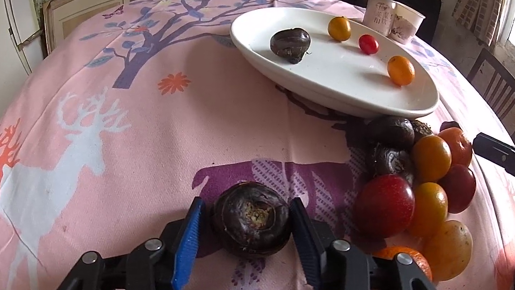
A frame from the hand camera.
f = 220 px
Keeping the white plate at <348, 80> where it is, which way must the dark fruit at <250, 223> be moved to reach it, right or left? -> right
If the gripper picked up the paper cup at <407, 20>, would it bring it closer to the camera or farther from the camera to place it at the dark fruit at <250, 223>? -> closer
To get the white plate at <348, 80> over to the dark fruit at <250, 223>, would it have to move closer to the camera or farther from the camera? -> closer
